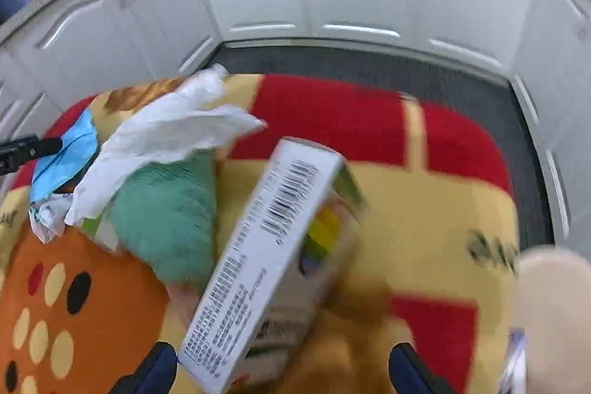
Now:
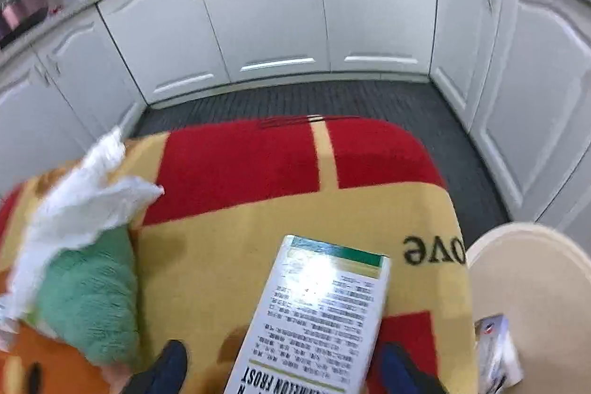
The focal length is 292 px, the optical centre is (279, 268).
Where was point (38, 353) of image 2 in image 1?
[89, 264]
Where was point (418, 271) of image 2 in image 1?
[475, 264]
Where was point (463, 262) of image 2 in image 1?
[513, 269]
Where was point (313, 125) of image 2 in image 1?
[404, 103]
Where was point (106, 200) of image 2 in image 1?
[205, 121]
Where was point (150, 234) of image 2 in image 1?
[234, 168]
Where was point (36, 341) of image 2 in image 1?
[88, 252]
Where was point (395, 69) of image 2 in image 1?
[477, 65]
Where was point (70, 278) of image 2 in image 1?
[151, 191]
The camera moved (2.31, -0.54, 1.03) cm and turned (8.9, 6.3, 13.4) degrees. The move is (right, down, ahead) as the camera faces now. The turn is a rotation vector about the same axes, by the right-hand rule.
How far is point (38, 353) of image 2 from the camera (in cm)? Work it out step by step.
Same point in image 1: (89, 264)
Lens distortion: too large to triangulate
Estimated depth: about 16.1 cm
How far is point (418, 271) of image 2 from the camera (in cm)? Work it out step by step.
Same point in image 1: (475, 264)
Lens distortion: too large to triangulate
Estimated depth: about 14.5 cm
